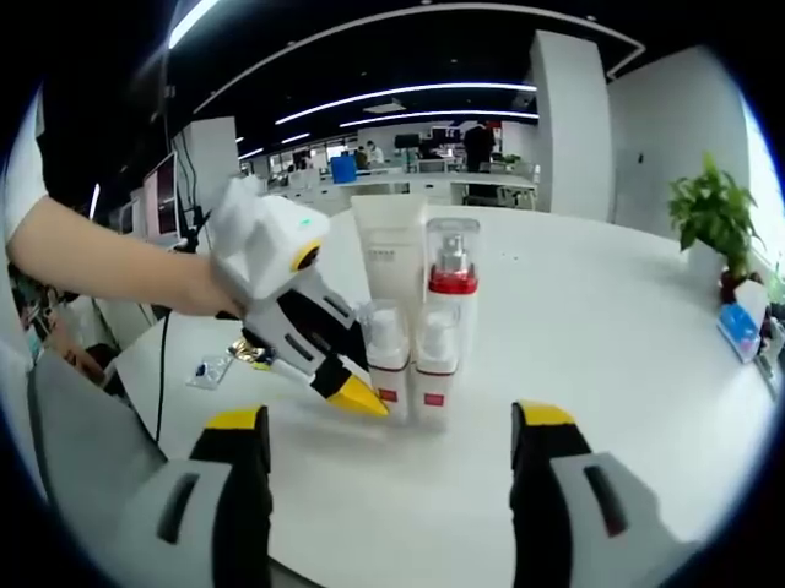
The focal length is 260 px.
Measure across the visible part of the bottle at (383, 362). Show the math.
Real size ≈ 2.8 cm
Edges: (369, 365), (409, 359)
Size in pixels = √((409 - 369)² + (365 - 359)²) = 40 px
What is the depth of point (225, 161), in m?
3.101
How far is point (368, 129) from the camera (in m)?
4.785
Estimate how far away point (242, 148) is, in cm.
422.9
